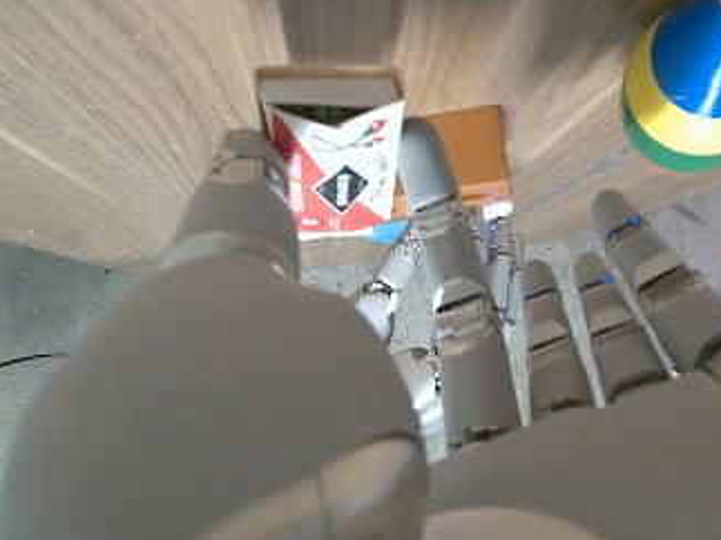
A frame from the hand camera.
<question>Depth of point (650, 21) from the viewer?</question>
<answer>It's 17.9cm away.</answer>
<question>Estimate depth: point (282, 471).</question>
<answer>That's 5.0cm.</answer>
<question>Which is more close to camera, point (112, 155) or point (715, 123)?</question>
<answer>Point (715, 123) is in front.</answer>
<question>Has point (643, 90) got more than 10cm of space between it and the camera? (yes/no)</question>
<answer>Yes.</answer>
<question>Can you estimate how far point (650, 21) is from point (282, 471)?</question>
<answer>roughly 20.8cm</answer>
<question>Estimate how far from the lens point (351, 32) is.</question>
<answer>Close to 18.6cm.</answer>
